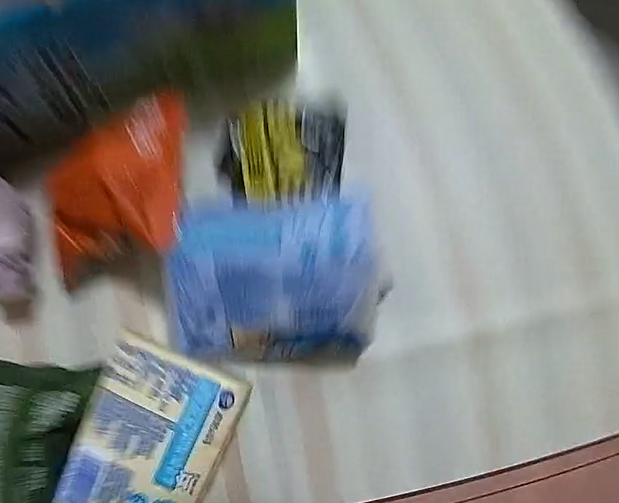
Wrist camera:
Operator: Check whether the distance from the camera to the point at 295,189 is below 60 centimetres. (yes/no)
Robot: yes
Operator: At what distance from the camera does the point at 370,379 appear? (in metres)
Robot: 0.248 metres
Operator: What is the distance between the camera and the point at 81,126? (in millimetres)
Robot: 254 millimetres
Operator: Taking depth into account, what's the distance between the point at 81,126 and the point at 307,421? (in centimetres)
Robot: 19.4 centimetres
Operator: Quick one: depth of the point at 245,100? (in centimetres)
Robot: 28.1 centimetres
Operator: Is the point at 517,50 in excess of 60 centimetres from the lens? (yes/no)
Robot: no
